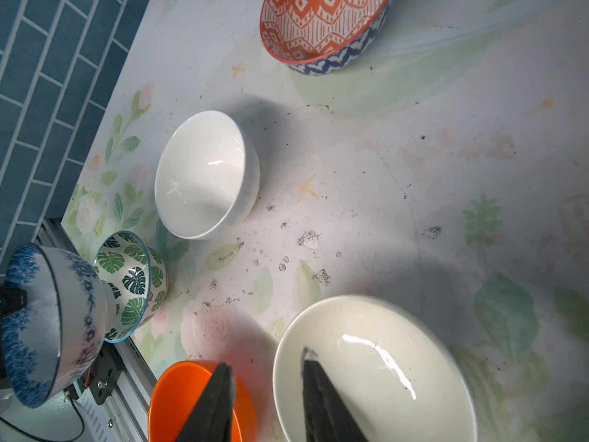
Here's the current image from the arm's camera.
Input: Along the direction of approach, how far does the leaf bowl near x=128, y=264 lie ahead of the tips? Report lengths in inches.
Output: About 8.3 inches
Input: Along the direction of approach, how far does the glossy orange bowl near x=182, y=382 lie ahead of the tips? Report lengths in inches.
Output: About 3.8 inches
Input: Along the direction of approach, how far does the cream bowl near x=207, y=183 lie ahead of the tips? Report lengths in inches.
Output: About 8.9 inches
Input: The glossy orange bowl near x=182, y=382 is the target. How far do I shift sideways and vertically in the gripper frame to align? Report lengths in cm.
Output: 7.8 centimeters left / 15.2 centimeters down
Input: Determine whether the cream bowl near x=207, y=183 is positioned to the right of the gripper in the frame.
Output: No
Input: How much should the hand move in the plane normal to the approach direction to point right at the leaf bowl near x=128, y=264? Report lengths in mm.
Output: 175 millimeters left / 98 millimeters down
